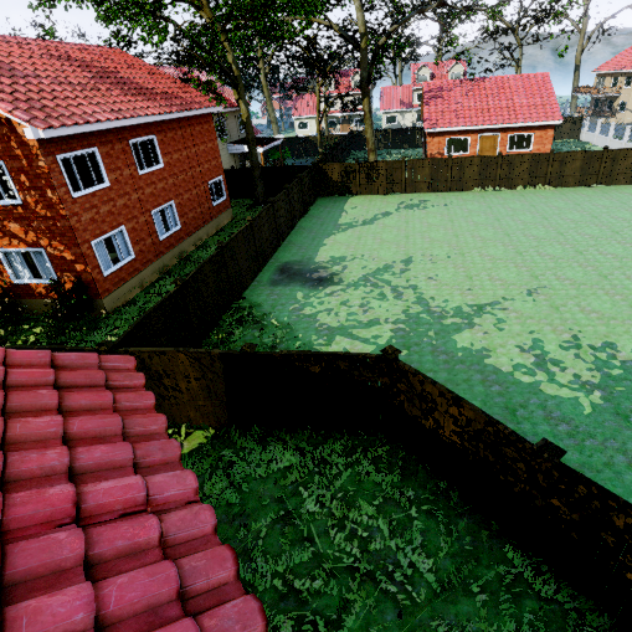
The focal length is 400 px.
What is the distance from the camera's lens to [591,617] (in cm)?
564

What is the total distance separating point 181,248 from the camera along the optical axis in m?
21.1

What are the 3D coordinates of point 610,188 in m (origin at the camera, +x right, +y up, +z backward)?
(19.81, 8.63, -25.09)

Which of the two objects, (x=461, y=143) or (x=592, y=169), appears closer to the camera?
(x=592, y=169)

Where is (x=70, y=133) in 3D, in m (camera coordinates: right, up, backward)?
(-7.98, 6.00, -13.51)

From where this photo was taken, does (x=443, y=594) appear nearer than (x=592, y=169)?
Yes

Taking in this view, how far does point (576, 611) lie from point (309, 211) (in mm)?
24286

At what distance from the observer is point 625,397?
9.48 m

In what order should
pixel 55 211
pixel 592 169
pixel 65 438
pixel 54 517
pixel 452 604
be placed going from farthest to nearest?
pixel 592 169 > pixel 55 211 > pixel 452 604 > pixel 65 438 > pixel 54 517

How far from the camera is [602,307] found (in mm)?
12904

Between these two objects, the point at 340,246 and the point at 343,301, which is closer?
the point at 343,301

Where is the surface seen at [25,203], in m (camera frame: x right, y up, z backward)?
(-9.88, 3.90, -14.33)

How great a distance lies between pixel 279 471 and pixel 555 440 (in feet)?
20.4

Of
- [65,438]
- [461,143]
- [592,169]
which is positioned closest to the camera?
[65,438]

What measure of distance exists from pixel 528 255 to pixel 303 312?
10617 millimetres

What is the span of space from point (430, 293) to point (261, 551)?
10.7 meters

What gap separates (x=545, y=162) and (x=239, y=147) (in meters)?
24.2

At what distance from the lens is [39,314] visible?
666 inches

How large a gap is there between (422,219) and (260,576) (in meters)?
20.5

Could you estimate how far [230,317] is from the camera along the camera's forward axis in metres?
15.0

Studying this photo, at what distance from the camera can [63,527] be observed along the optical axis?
3.37 meters

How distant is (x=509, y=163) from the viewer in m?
26.2

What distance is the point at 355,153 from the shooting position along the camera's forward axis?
47338mm
